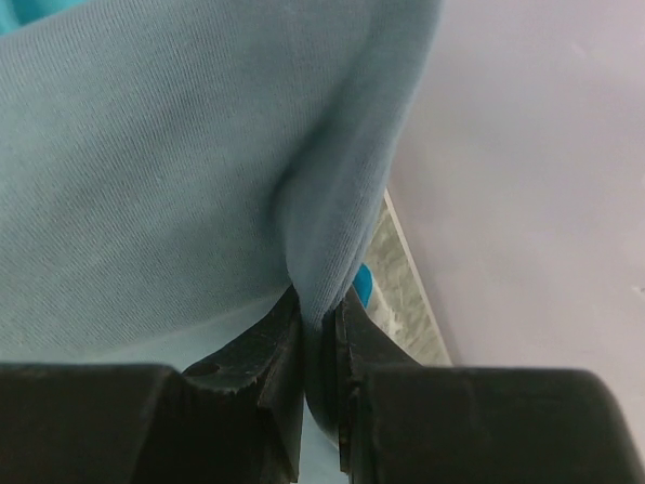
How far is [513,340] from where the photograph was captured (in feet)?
1.01

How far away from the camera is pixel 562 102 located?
0.18m

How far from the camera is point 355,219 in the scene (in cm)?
11.8

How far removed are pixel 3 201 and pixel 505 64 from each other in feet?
0.66

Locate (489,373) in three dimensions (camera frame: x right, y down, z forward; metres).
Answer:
(0.013, 0.010, 0.033)

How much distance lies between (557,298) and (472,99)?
0.13 metres

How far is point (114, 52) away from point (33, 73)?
21 millimetres

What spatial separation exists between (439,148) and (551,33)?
3.77 inches

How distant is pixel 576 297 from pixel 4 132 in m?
0.27

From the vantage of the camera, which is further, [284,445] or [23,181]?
[23,181]

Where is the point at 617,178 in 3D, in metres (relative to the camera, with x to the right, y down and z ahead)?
(0.129, -0.028, 0.180)

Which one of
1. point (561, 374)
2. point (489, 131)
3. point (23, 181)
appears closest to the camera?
point (561, 374)

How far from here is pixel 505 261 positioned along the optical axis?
0.27 m

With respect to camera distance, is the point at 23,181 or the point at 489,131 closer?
the point at 23,181

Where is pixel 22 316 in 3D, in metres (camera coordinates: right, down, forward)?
(-0.092, 0.023, 0.132)

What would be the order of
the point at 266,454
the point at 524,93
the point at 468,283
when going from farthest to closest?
the point at 468,283, the point at 524,93, the point at 266,454

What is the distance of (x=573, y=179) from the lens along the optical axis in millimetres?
198

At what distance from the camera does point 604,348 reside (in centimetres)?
24.1

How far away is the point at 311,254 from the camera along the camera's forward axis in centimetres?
11.9

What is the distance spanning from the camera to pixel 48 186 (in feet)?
0.39

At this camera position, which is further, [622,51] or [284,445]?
[622,51]

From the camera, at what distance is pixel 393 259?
0.30m

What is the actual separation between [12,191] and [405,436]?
5.00 inches
